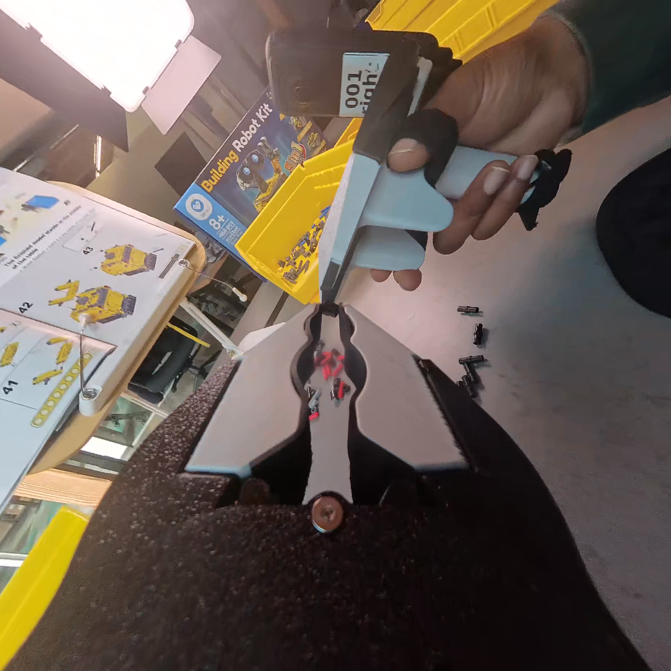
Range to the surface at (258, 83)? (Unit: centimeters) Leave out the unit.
57.2
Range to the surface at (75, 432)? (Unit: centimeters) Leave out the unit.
26.8
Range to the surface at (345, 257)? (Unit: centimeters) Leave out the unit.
13.8
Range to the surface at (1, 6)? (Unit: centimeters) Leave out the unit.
32.3
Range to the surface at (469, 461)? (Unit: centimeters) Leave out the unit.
6.6
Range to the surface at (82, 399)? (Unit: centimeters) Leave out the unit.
26.6
